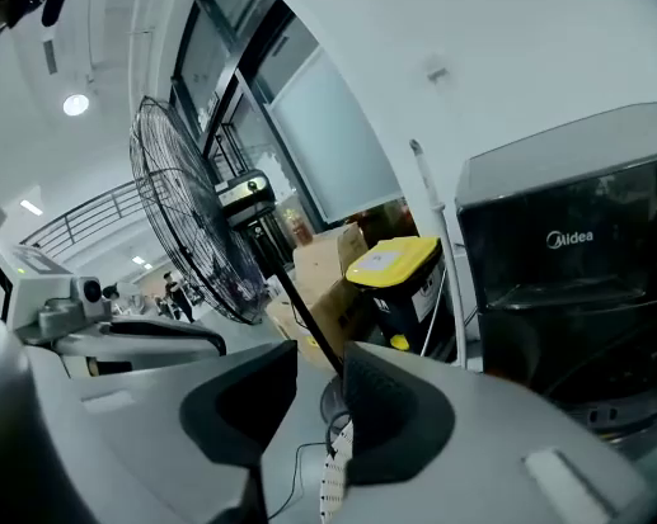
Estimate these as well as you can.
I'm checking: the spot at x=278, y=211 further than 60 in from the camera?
Yes
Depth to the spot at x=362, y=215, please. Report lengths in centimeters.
The spot at x=362, y=215 sits about 167.6 cm away.
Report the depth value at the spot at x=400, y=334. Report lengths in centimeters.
97.3 cm from the camera.
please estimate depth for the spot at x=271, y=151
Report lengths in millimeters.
Roughly 1665 mm from the viewpoint.
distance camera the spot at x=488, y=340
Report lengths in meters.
It's 0.208 m away.
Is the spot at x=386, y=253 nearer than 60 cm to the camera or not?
No
